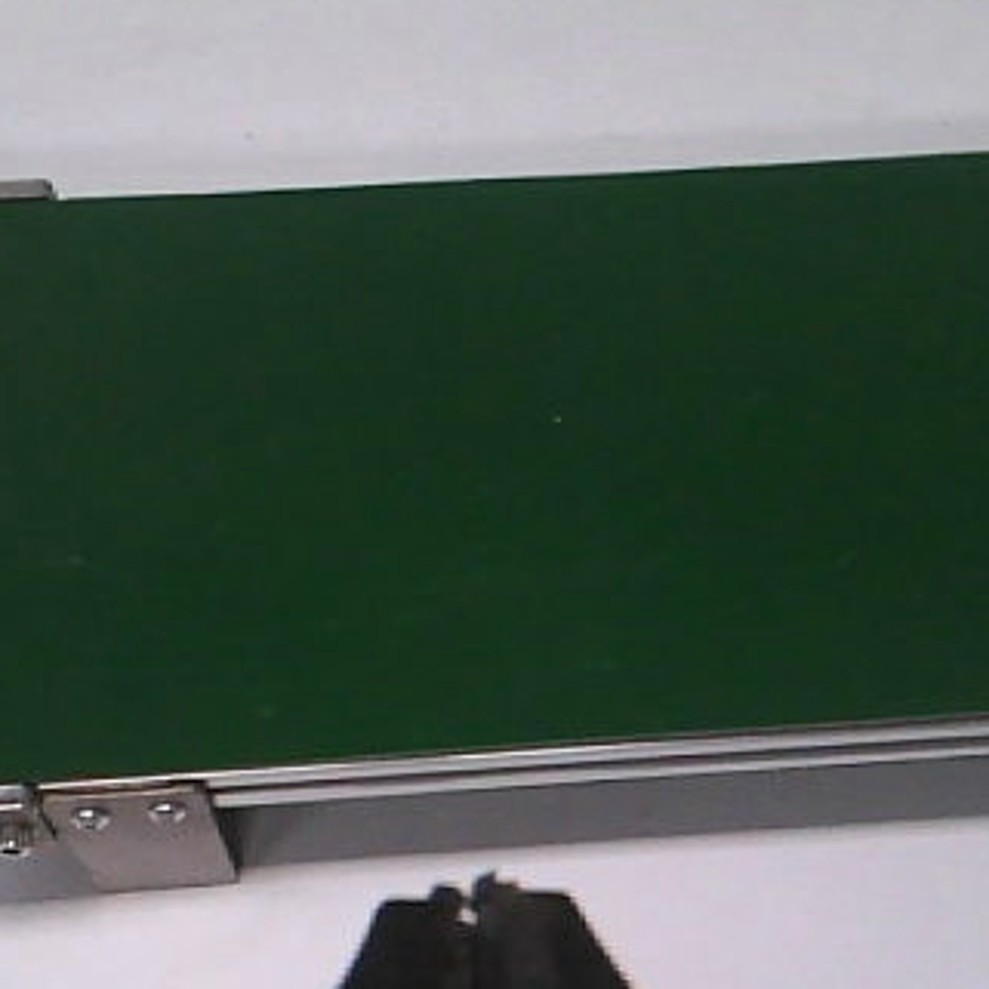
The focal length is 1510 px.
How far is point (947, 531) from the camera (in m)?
0.335
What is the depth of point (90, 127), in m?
0.465
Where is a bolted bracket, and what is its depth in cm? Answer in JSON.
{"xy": [137, 833], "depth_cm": 32.8}
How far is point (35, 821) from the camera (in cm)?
31.0
